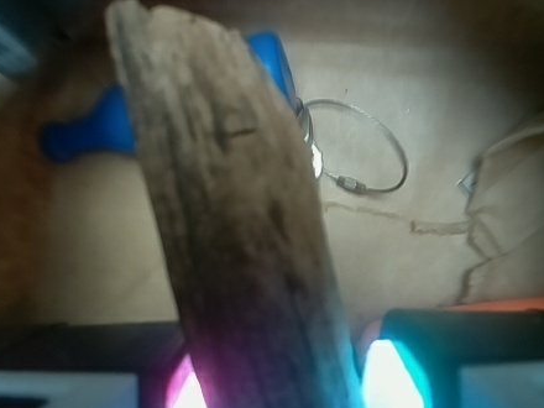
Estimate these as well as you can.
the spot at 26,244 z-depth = 18 centimetres.
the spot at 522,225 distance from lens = 18 centimetres.
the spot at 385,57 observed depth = 19 centimetres.
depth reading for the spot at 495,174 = 18 centimetres.
